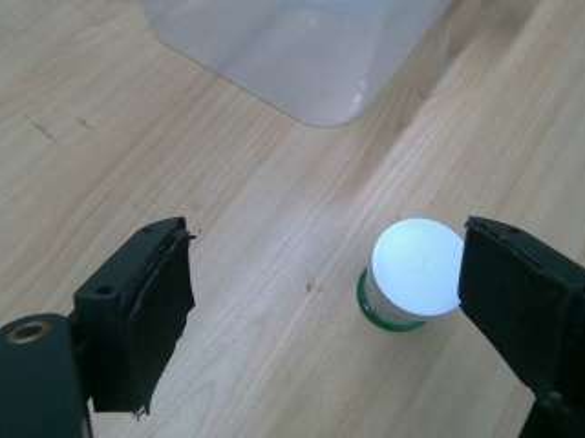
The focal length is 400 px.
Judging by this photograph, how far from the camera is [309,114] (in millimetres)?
250

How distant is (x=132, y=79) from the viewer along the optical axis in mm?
267

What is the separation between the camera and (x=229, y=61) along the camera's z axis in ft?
0.884

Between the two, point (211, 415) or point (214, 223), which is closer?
point (211, 415)

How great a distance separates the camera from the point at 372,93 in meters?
0.256

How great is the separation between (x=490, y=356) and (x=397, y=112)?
148 millimetres

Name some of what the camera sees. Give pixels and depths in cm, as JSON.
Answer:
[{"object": "jar", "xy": [415, 271], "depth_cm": 15.5}, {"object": "box", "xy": [308, 55], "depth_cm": 26.9}]

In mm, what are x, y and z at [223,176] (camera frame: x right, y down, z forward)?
(-41, -26, 236)

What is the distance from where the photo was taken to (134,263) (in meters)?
0.075

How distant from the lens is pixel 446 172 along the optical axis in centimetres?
23.2

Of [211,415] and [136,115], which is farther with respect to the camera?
[136,115]

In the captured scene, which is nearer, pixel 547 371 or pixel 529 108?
pixel 547 371

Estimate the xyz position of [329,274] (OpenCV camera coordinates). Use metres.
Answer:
(0.020, 0.029, 0.211)

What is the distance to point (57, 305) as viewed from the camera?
0.208 metres

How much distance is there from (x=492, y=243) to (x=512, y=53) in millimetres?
234

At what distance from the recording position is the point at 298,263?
21.4 cm

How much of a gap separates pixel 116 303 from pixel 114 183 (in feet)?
0.629

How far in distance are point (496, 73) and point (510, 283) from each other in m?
0.224
